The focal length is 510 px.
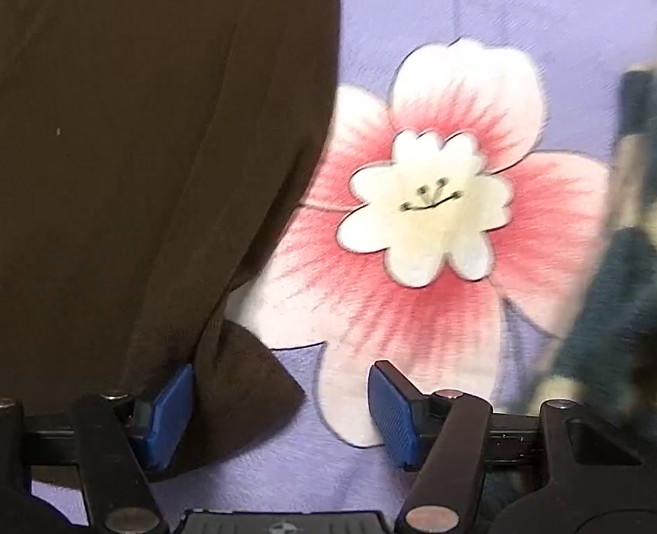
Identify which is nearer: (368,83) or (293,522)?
(293,522)

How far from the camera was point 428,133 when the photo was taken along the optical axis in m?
0.190

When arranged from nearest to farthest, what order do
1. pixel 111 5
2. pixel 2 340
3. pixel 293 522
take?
1. pixel 293 522
2. pixel 2 340
3. pixel 111 5

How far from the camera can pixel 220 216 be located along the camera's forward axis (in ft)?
0.609

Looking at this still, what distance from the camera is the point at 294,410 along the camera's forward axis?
0.164m

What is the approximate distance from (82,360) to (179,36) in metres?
0.156

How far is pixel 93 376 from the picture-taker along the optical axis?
178mm

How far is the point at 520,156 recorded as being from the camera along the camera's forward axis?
183 millimetres

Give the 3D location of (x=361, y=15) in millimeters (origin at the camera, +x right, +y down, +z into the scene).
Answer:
(17, -114, 213)

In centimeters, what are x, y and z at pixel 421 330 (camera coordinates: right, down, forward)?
(3.1, 2.1, 16.8)

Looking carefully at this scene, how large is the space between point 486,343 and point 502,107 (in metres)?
0.094

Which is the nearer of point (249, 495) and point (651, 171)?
point (651, 171)

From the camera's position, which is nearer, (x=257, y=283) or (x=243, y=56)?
(x=257, y=283)

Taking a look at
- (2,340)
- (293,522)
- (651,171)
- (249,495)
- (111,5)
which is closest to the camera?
(293,522)

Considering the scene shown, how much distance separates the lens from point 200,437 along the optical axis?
0.162m

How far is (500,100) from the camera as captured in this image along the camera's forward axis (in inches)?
7.51

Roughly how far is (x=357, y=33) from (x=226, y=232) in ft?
0.354

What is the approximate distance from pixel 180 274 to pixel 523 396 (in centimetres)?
12.6

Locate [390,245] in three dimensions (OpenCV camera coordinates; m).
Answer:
(0.022, -0.008, 0.178)

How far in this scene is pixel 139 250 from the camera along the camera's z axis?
0.618ft

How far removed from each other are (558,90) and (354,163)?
0.093 m

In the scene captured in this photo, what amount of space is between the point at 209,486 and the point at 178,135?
0.458 ft

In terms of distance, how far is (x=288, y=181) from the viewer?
18.8cm
